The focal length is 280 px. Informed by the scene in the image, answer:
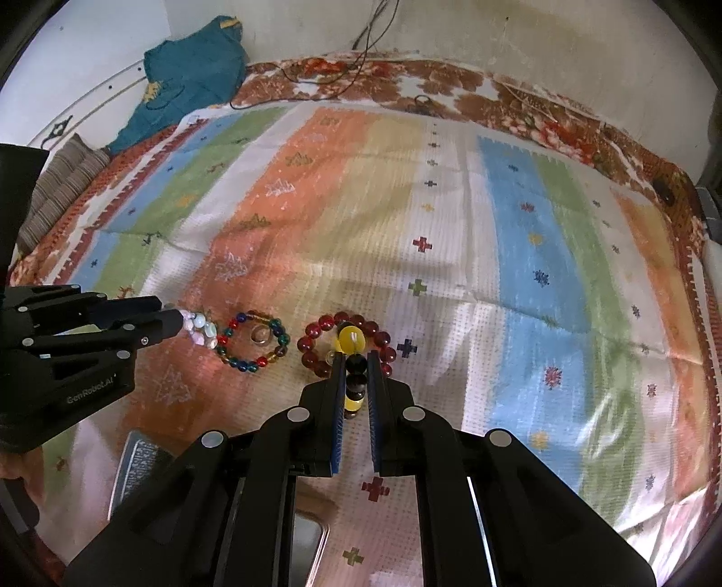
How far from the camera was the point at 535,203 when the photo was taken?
0.329 m

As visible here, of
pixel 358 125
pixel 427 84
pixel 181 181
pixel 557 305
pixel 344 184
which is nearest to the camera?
pixel 557 305

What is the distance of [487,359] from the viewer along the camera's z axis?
210mm

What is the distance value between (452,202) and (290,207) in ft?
0.643

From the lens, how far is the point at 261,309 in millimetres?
244

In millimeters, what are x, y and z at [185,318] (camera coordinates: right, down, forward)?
(-115, 15, 157)

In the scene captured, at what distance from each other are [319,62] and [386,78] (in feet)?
0.805

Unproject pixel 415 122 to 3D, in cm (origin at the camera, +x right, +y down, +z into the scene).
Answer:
(10.4, -32.9, 44.8)

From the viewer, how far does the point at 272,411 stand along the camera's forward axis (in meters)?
0.196

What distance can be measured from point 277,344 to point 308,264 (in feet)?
0.276

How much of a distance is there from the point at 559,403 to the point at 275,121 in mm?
608

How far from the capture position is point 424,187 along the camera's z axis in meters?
0.331

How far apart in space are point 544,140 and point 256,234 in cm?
63.0

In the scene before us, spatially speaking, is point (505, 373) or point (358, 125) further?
point (358, 125)

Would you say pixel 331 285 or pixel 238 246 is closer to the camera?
pixel 331 285

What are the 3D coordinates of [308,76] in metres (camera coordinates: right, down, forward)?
(-0.144, -0.604, 0.583)

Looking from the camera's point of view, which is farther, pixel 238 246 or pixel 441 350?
pixel 238 246

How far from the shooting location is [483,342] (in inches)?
8.59

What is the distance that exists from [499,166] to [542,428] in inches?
15.09

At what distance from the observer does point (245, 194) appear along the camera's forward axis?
0.328 meters

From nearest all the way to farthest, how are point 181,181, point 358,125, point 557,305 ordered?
point 557,305 → point 181,181 → point 358,125

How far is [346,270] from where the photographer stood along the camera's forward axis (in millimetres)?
260

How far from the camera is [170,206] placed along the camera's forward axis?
0.324m
